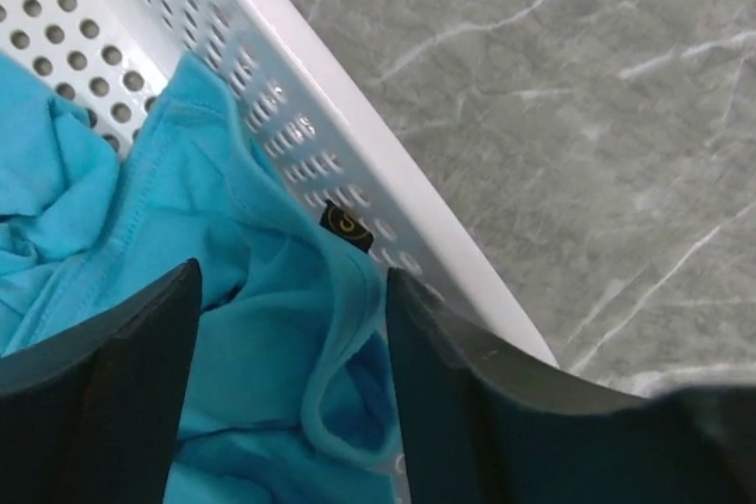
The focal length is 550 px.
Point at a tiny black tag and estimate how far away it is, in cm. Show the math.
Pixel: (335, 219)
Opposite edges: (323, 212), (372, 241)
Size in pixels = sqrt((372 - 323)^2 + (241 - 212)^2) = 57 px
Actual size: about 1.6 cm
Depth = focal length * actual size / size in pixels = 550 * 1.6 / 57 = 15.4 cm
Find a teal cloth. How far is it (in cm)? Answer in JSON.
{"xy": [11, 229], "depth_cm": 17.3}
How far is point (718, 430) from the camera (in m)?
0.032
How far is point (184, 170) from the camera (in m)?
0.196
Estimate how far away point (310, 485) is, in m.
0.159
